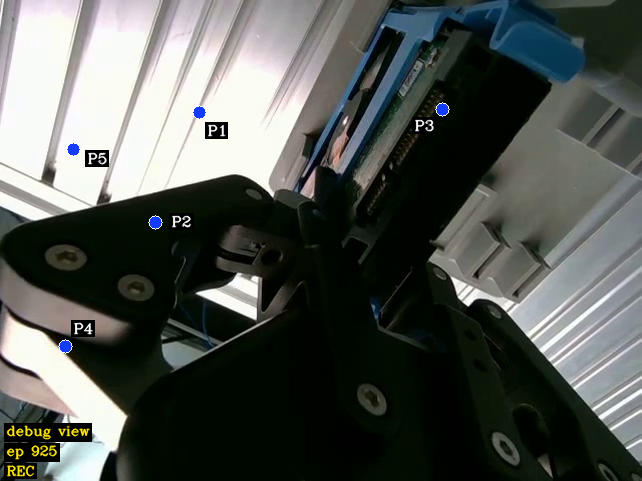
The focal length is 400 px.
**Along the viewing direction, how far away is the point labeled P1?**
Roughly 25 cm.

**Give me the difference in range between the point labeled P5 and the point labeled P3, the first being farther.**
The point labeled P5 sits 17 cm further back.

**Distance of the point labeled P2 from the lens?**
I'd say 9 cm.

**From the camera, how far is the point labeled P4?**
Looks like 7 cm.

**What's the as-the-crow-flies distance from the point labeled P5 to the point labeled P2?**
Straight line: 23 cm.

